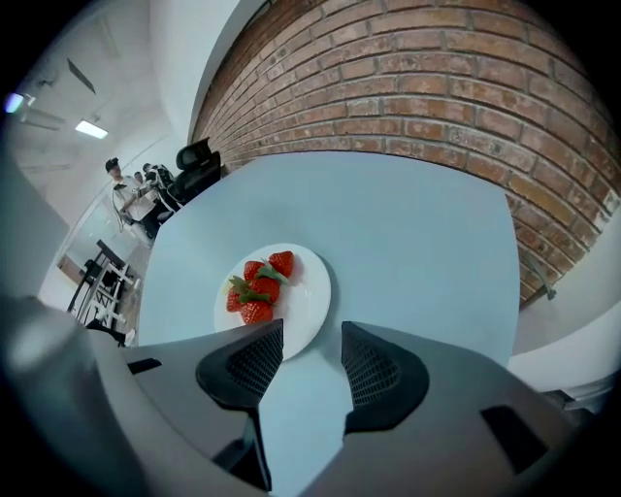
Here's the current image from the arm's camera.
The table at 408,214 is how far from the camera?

around 198 millimeters

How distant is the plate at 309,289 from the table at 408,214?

around 184 millimeters

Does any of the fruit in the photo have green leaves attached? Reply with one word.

Yes

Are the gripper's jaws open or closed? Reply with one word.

Open

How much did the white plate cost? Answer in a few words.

Can't tell from the photo.

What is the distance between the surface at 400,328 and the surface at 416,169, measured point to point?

around 364 millimeters

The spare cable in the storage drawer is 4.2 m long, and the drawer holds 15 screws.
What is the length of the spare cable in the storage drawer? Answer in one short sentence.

The spare cable is 4.2 m long.

